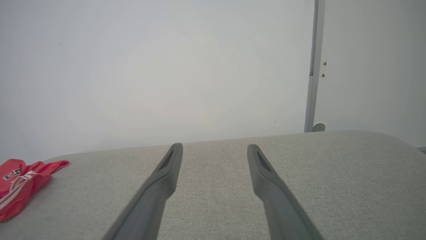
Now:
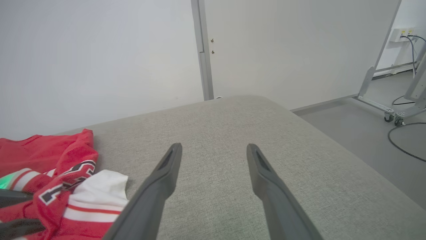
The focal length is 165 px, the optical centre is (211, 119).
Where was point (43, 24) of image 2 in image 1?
[176, 52]
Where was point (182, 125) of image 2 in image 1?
[300, 165]
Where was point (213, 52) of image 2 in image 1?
[323, 75]
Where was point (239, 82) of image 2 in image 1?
[350, 110]
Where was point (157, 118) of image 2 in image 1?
[268, 150]
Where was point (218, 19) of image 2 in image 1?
[337, 41]
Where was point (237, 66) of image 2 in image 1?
[350, 92]
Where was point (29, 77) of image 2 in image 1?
[159, 92]
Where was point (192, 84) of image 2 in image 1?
[295, 109]
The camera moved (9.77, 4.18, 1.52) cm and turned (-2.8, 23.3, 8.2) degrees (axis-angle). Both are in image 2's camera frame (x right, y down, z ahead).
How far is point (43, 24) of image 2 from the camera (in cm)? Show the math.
In image 1: (176, 52)
Lens distortion: too large to triangulate
Depth ~ 38.7 cm
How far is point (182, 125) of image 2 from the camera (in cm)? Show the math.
In image 1: (300, 165)
Lens distortion: small
Corrected for the turn = (300, 165) rotated by (2.8, -23.3, -8.2) degrees = (229, 144)
Disparity in x = 229 - 182 = 47 px
Pixels from centre = 229 - 211 = 18 px
Depth = (focal length * move right - pixels from centre * move ahead) / disparity = (165 * 9.77 - 18 * 1.52) / 47 = (1612.05 - 27.36) / 47 = 1584.69 / 47 = 33.7 cm
